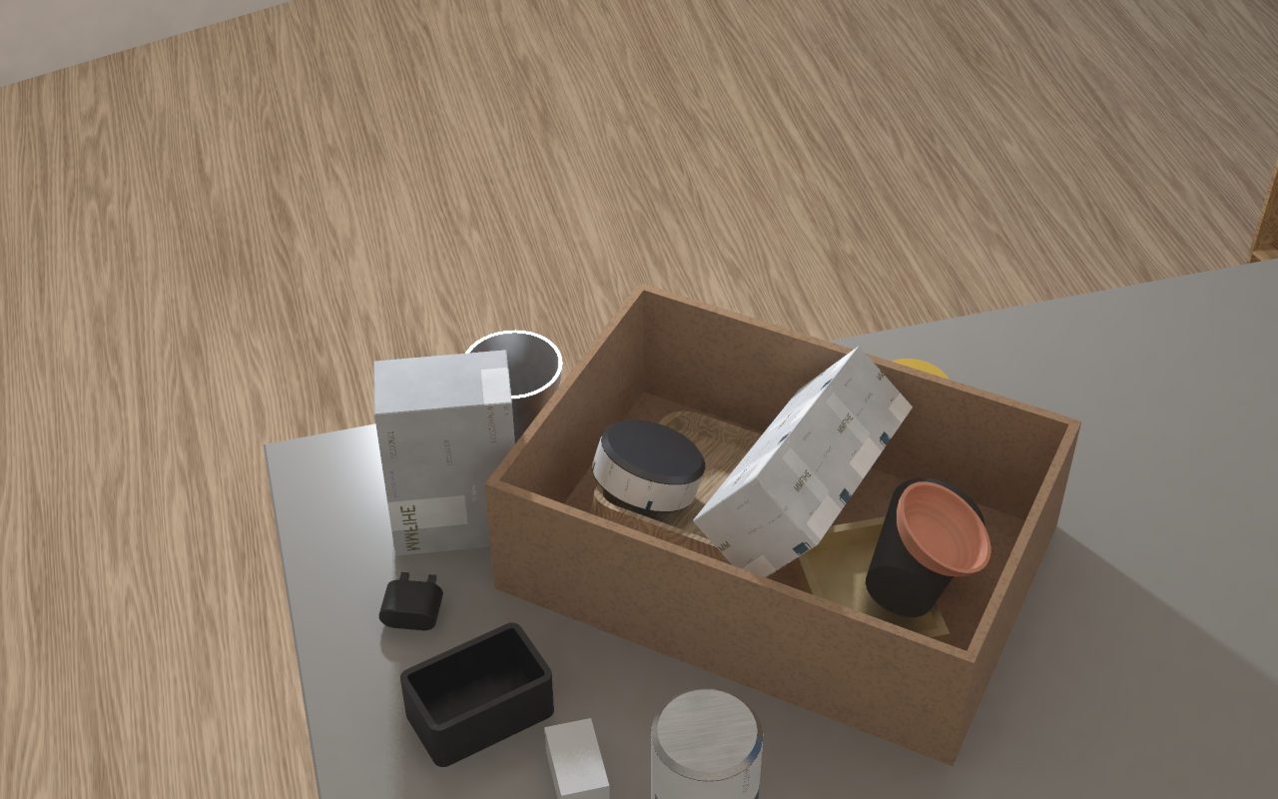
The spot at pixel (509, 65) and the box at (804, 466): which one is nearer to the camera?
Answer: box at (804, 466)
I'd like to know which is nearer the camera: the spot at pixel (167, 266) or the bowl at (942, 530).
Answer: bowl at (942, 530)
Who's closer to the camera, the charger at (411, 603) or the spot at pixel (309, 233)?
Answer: charger at (411, 603)
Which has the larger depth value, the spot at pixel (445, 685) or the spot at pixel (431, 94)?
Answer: spot at pixel (431, 94)
